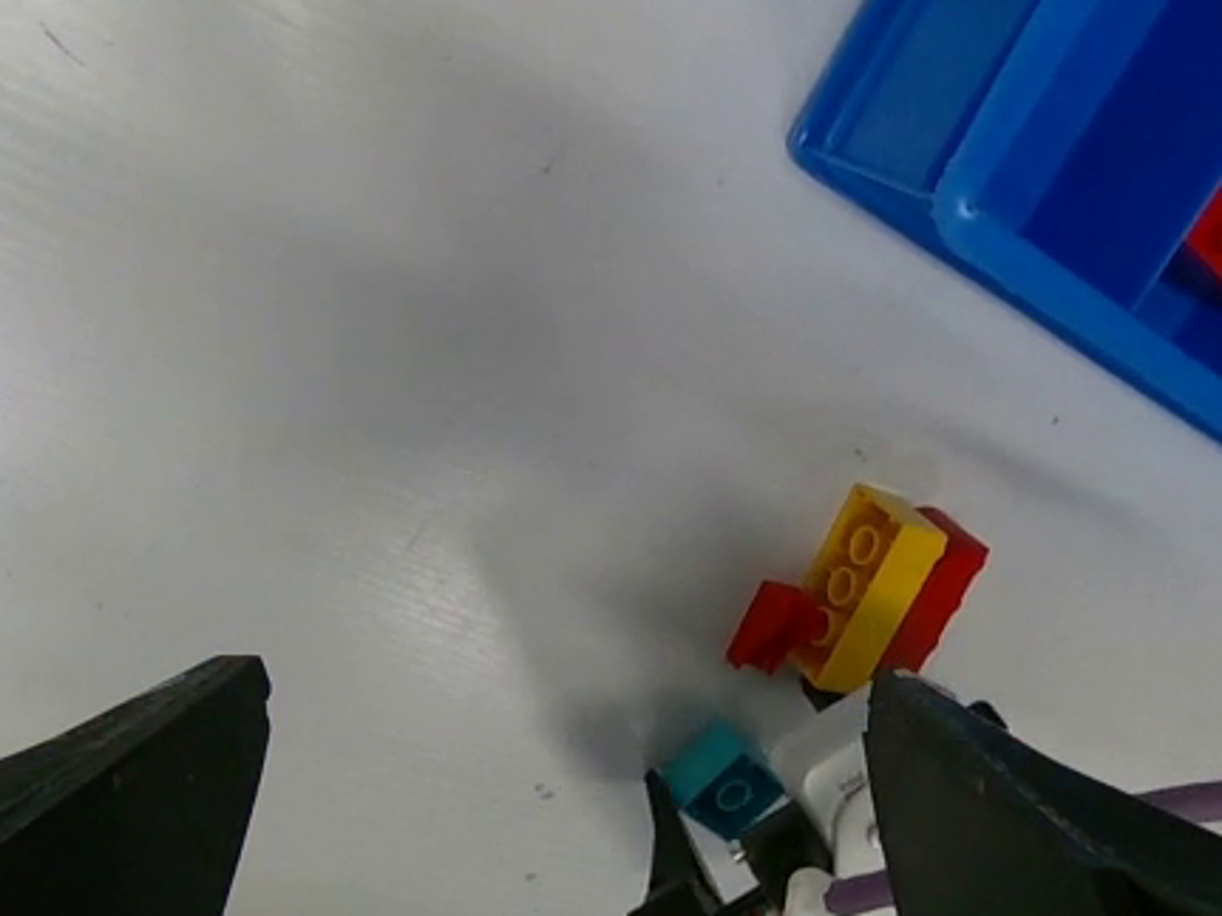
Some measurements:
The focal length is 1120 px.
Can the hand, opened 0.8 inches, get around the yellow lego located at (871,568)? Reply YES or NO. NO.
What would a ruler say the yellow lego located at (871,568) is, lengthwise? 2.6 inches.
